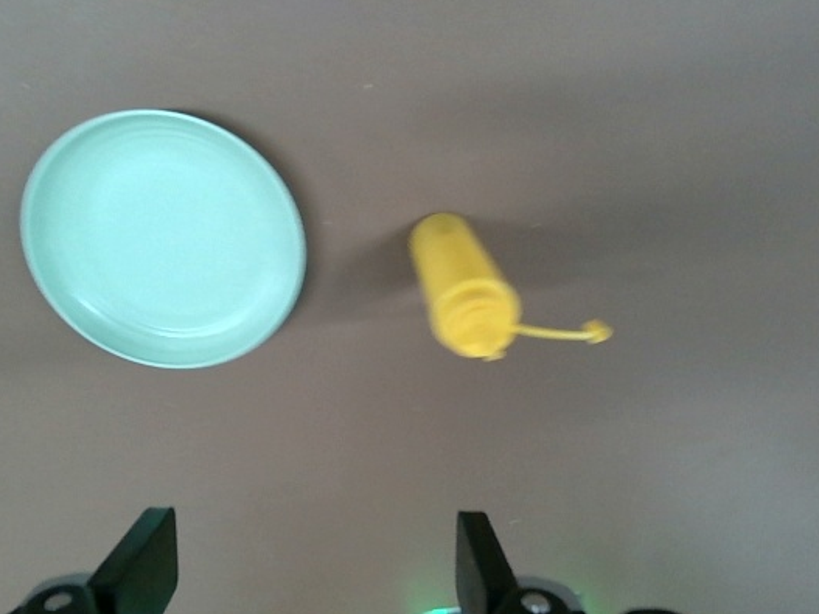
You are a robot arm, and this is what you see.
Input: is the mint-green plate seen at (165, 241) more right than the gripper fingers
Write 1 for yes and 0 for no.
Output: 0
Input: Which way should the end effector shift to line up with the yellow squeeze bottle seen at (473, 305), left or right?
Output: right
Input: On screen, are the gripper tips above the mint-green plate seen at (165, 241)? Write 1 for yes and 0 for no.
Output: 0
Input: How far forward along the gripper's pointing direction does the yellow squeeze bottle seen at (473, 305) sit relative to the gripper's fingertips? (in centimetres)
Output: 17.7
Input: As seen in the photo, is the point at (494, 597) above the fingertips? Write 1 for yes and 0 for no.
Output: 0
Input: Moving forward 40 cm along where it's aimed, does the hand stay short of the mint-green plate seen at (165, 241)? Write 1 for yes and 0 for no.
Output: 0
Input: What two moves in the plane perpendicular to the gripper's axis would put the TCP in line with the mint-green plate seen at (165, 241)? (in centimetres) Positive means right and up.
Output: (-13.5, 8.1)
